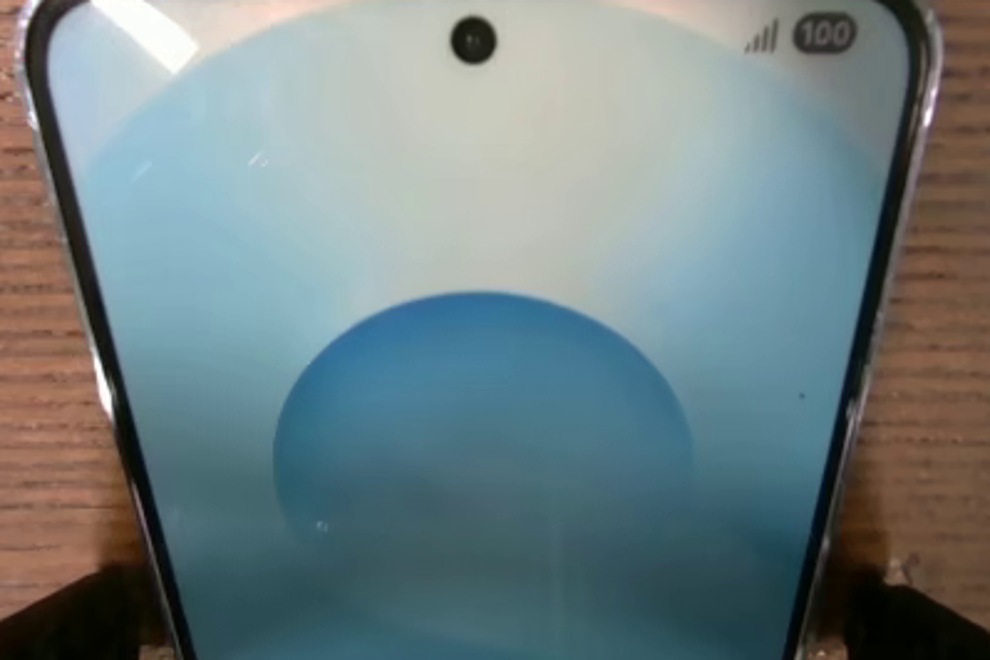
My fingers reach the phone seen at (485, 199) once I move 1 millimeter to the left, 53 millimeters up and 5 millimeters back.
